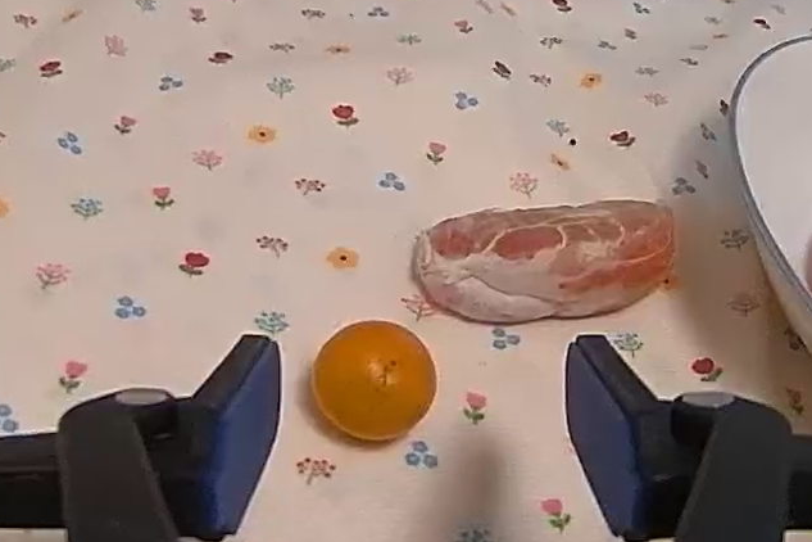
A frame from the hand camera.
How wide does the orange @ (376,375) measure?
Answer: Approximately 1.0 in
